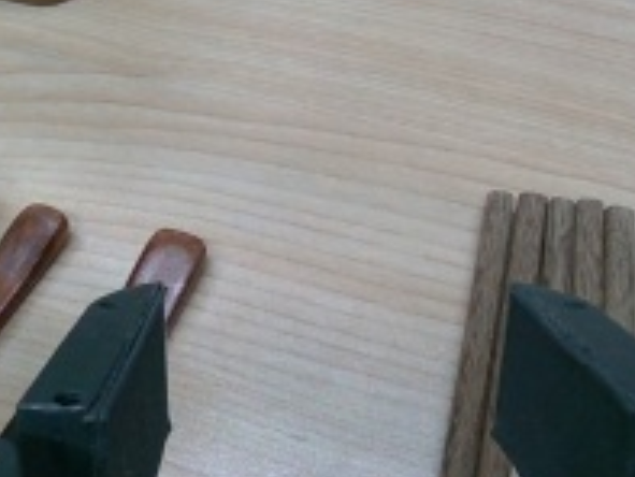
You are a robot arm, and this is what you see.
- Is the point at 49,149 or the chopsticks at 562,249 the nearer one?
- the chopsticks at 562,249
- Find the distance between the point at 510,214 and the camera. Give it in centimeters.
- 18.3 cm
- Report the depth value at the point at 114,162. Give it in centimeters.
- 20.7 cm
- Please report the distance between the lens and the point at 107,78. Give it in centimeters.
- 23.0 cm
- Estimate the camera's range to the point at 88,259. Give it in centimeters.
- 18.6 cm
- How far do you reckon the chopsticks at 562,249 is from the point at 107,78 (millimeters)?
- 150 mm
